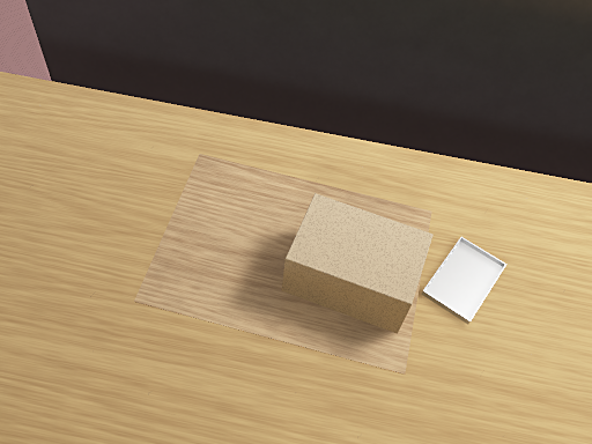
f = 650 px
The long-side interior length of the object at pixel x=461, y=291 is 4 inches.
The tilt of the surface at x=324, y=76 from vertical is 0 degrees.
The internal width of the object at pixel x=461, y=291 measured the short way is 3 inches.
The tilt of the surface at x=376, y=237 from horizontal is 0 degrees.
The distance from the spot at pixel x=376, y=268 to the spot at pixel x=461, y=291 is 7 inches.
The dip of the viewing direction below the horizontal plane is 56 degrees.
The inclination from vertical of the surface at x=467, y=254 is 89 degrees.
